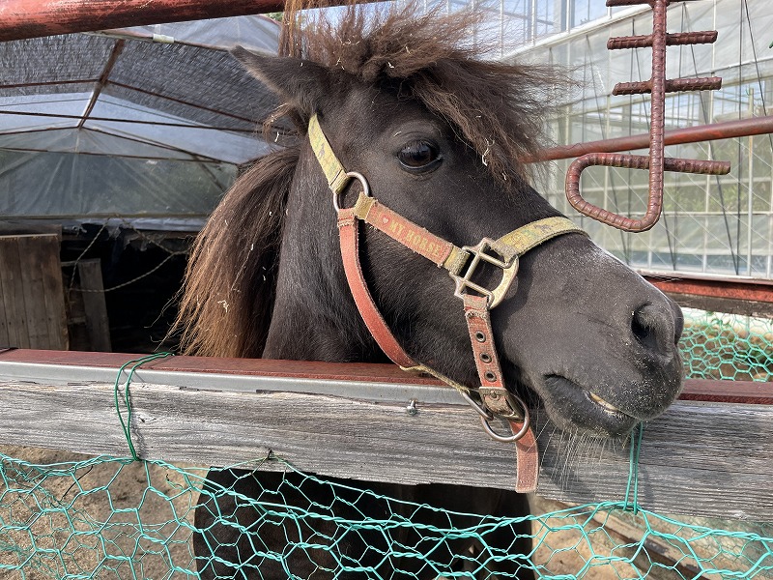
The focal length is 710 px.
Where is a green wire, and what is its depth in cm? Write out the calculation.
Location: (126, 395)
Edges: (131, 457), (138, 359)
Span in pixels = sqrt((138 - 131)**2 + (457 - 359)**2) = 98 px
True span ~ 9.2 cm
Distance = focal length * true span / span in pixels = 710 * 9.2 / 98 = 66.7 cm
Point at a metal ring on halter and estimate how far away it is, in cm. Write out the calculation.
Location: (491, 416)
Edges: (460, 391), (527, 431)
Span in pixels = sqrt((527 - 460)**2 + (431 - 391)**2) = 78 px
True span ~ 6.4 cm
Distance = focal length * true span / span in pixels = 710 * 6.4 / 78 = 58.3 cm
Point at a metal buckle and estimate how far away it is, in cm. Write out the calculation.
Location: (492, 260)
Edges: (463, 299), (506, 246)
Span in pixels = sqrt((506 - 463)**2 + (299 - 246)**2) = 68 px
True span ~ 6.0 cm
Distance = focal length * true span / span in pixels = 710 * 6.0 / 68 = 62.6 cm
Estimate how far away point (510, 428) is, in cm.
59.5
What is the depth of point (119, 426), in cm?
66.9
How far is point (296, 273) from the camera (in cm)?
82.3
